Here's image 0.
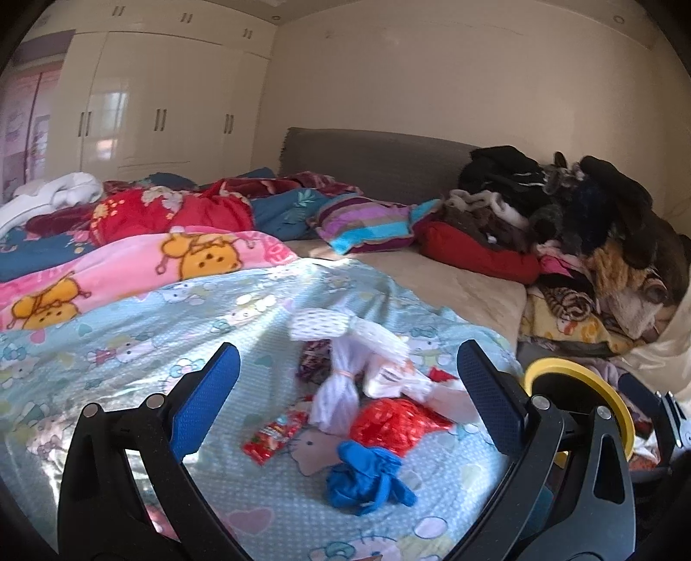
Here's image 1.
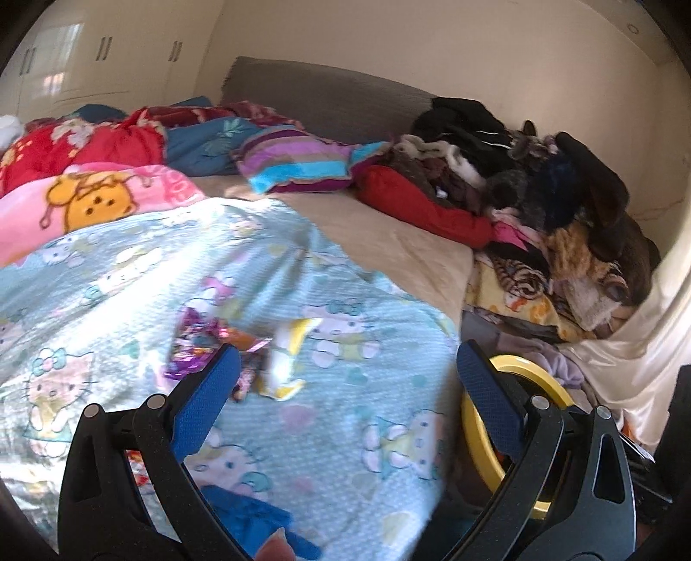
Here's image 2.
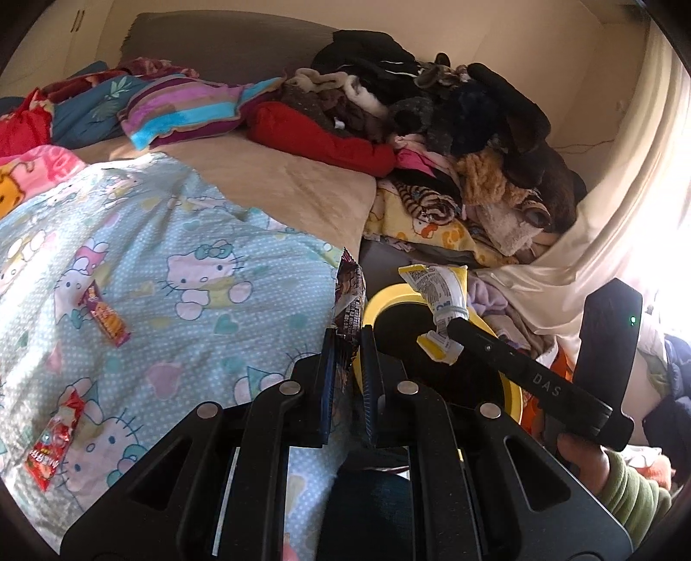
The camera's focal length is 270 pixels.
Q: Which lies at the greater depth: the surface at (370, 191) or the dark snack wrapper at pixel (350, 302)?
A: The surface at (370, 191) is the more distant one.
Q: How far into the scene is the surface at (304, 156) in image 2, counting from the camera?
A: Approximately 76.1 centimetres.
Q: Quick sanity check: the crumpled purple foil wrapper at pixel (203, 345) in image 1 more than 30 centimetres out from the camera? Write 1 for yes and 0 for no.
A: 0
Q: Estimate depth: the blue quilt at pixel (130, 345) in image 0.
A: About 28.9 centimetres from the camera.
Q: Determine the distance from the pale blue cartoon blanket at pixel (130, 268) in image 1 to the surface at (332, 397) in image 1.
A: ~31.6 centimetres
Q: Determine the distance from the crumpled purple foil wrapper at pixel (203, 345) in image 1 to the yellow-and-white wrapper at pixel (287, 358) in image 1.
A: I'd say 9.1 centimetres.
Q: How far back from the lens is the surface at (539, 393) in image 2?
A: Close to 11.2 centimetres.
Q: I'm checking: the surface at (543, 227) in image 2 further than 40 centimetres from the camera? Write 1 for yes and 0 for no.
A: 1
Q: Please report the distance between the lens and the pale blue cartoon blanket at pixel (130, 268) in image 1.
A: It's roughly 27.9 centimetres from the lens.
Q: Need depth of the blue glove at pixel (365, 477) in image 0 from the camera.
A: Its depth is about 17.3 centimetres.
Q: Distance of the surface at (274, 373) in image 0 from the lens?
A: I'd say 32.7 centimetres.
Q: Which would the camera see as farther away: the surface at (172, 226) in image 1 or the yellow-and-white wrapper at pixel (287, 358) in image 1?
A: I think the surface at (172, 226) in image 1.
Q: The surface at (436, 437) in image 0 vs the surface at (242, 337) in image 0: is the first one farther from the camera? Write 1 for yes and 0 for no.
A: 0
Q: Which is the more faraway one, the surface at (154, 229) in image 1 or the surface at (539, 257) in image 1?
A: The surface at (539, 257) in image 1 is further away.
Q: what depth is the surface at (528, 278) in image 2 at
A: Estimated at 79.1 centimetres.
